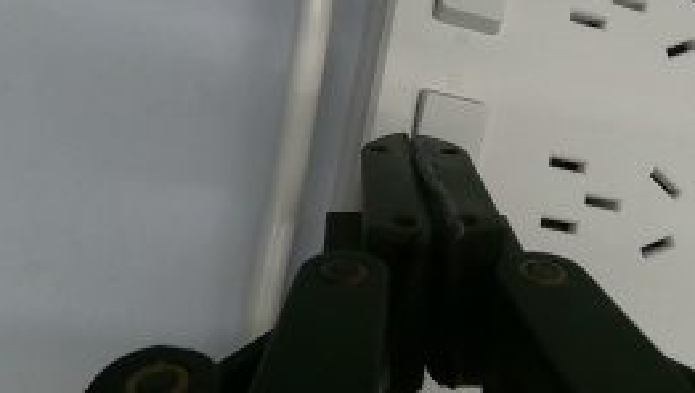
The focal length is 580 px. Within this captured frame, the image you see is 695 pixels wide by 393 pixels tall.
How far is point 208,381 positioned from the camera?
61 mm

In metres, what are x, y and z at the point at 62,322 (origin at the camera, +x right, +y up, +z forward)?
(-0.059, -0.026, 0.122)

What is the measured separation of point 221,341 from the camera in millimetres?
127

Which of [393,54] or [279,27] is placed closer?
[393,54]

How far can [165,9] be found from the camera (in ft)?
0.420

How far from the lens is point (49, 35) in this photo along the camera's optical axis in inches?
4.88

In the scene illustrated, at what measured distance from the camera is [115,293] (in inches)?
4.88

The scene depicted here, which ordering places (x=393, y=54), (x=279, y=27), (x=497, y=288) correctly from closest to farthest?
(x=497, y=288)
(x=393, y=54)
(x=279, y=27)

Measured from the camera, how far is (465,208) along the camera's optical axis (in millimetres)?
78

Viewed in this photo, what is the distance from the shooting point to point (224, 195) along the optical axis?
128mm

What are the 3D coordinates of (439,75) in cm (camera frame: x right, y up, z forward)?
(1.8, 2.4, 11.3)

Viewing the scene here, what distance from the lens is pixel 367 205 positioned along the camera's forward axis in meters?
0.080

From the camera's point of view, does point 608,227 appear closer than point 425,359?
No

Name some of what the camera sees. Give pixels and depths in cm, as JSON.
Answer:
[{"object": "small white rocker switch", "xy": [449, 123], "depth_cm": 11.2}, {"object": "power strip", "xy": [587, 102], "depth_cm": 11.7}]

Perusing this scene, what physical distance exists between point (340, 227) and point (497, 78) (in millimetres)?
50

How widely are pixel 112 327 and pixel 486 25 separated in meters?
0.100

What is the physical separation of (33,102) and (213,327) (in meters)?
0.062

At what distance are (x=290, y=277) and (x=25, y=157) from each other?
61mm
